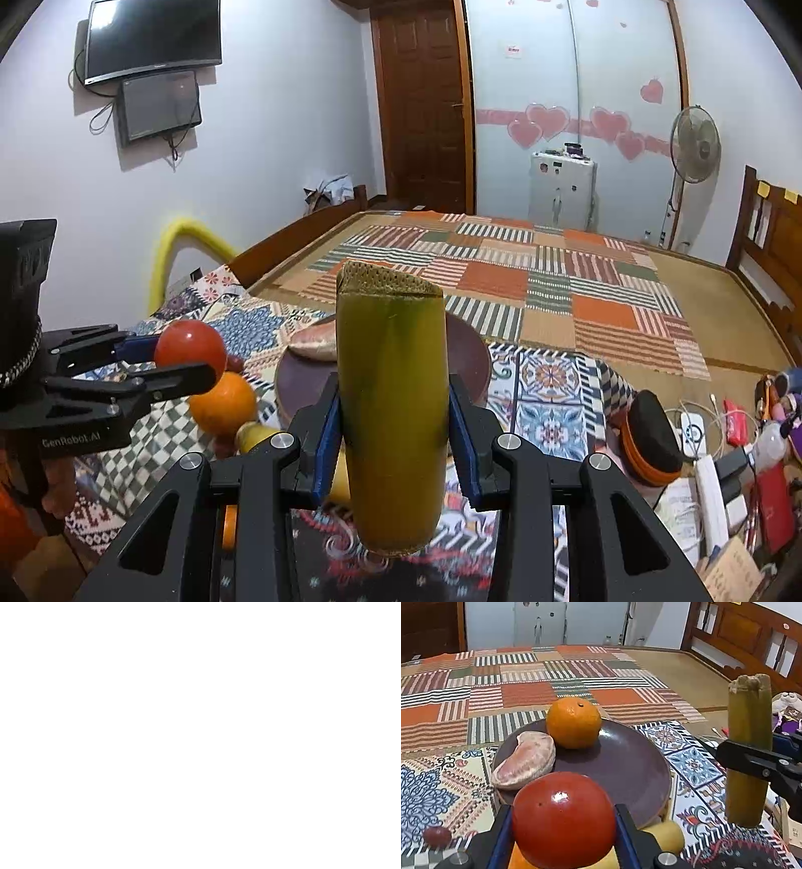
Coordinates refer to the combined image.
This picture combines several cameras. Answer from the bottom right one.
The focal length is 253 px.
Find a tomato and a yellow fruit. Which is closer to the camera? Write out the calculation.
Tomato: pixel (563, 820), depth ~ 9.3 cm
Yellow fruit: pixel (667, 835), depth ~ 18.9 cm
Depths: 9.3 < 18.9
Answer: tomato
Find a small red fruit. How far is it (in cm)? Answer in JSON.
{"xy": [438, 836], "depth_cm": 20.0}
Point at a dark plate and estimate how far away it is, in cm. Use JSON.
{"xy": [630, 769], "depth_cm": 28.7}
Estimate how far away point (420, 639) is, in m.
2.130
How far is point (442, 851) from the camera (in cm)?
20.1
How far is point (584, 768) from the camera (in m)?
0.289
